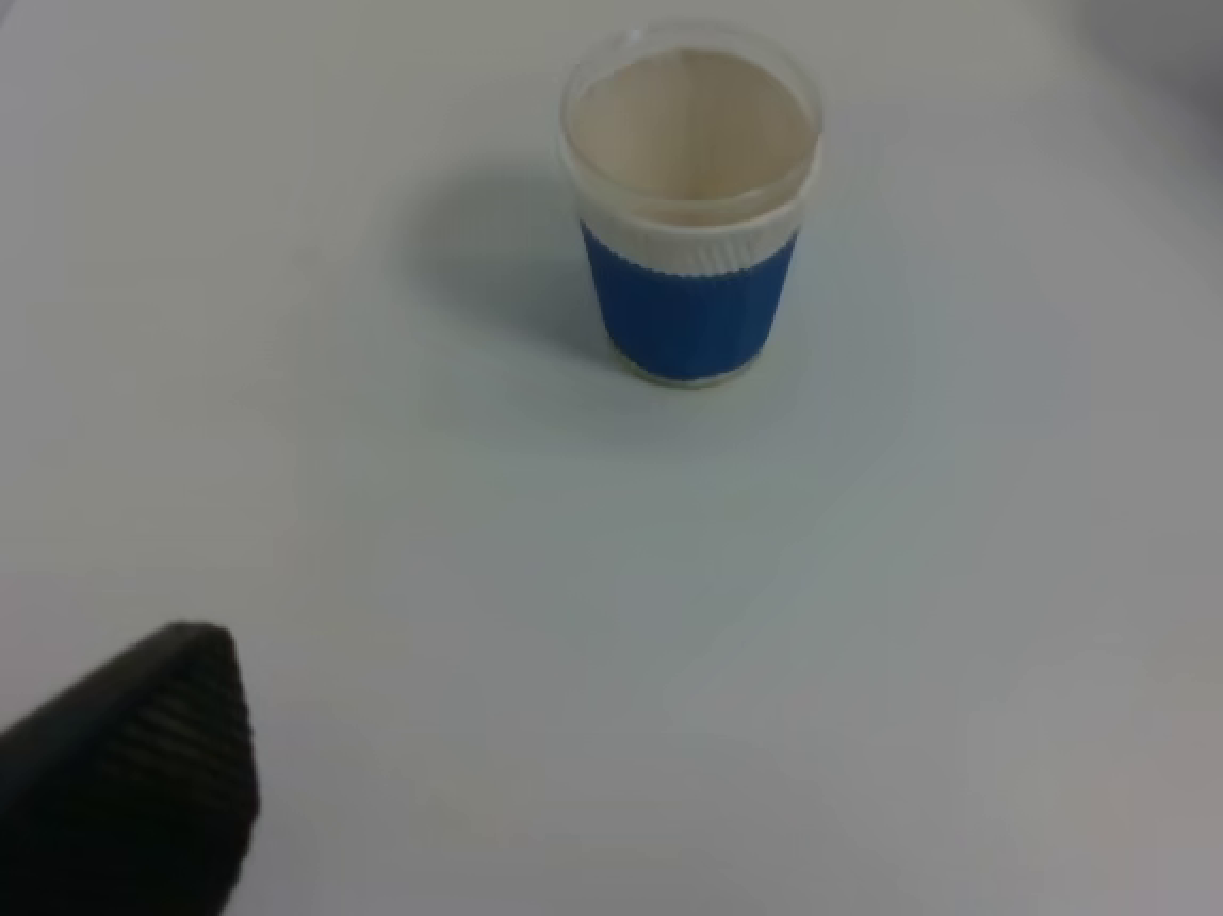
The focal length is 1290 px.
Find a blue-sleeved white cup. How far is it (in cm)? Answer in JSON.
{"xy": [693, 122], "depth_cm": 38.3}
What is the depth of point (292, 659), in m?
0.363
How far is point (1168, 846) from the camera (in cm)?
33.2
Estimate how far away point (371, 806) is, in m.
0.337
